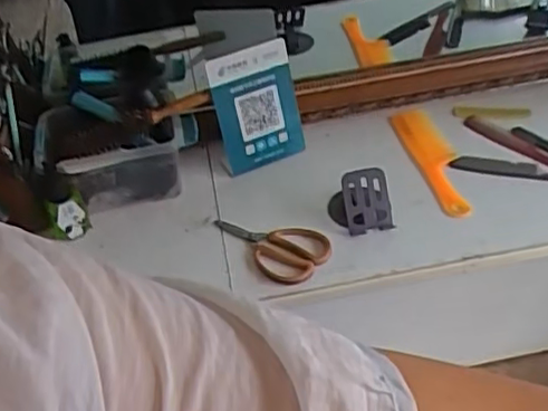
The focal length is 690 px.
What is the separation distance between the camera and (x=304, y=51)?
47.93 inches

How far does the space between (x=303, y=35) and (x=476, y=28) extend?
315 millimetres

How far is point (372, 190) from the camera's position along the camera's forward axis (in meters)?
0.87

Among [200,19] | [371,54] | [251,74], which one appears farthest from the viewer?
[371,54]

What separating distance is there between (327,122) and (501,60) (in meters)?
0.27

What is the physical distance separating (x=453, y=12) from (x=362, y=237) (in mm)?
530

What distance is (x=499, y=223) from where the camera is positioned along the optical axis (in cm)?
90.8

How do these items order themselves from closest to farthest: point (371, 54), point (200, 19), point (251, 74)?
point (251, 74) < point (200, 19) < point (371, 54)

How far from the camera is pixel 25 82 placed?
39.13 inches

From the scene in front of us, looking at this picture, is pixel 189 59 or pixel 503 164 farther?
pixel 189 59

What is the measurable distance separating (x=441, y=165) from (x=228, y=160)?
0.30 meters

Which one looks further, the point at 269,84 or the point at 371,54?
the point at 371,54

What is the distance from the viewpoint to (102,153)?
91.7cm

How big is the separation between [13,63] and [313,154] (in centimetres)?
45.7

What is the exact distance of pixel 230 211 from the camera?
0.93 metres

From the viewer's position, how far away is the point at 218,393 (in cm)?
20.1

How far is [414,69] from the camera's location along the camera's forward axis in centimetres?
100.5

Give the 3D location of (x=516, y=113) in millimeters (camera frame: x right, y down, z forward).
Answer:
(358, -136, 1010)

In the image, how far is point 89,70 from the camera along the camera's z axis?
99.0 cm

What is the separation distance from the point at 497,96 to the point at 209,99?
1.411 feet

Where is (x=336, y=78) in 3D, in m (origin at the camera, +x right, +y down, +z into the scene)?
(0.092, -0.186, 1.009)

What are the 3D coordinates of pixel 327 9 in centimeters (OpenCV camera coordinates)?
(9.7, -35.5, 124.5)
